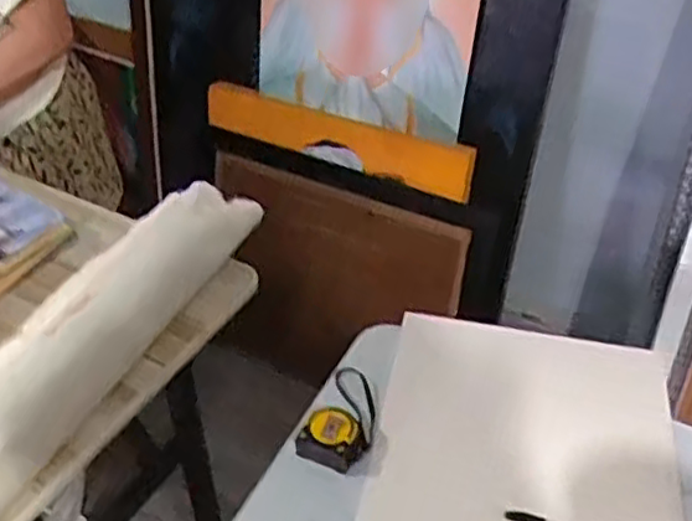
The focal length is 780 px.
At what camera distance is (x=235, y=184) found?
1780mm

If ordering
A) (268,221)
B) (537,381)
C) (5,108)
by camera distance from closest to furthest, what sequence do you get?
(537,381), (5,108), (268,221)

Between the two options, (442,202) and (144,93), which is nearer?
(442,202)

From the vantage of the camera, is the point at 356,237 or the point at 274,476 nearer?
the point at 274,476

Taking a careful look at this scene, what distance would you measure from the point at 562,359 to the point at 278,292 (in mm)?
913

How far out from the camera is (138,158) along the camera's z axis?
2112mm

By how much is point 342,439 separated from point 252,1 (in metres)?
1.075

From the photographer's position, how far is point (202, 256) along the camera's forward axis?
3.147 feet

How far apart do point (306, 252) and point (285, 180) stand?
17.4cm

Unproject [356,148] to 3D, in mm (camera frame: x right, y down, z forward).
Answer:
(22, -232, 1605)

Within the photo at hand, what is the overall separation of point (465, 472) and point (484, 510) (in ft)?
0.164

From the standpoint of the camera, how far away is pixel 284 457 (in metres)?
0.909

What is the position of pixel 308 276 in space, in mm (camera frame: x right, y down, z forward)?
(-88, 36, 1801)

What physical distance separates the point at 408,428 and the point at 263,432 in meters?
0.920

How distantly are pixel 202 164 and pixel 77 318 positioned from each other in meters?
1.033

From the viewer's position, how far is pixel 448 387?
39.40 inches

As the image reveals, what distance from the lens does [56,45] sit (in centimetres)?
125.6

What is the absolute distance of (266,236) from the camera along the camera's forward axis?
1.787 metres

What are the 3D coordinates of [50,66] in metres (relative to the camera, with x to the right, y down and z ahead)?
(-0.496, -0.325, 1.292)

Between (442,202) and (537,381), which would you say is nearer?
(537,381)

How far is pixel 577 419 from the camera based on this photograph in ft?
3.136

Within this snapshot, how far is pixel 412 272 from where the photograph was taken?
5.441ft

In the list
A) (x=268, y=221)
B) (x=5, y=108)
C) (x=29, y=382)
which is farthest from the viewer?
(x=268, y=221)
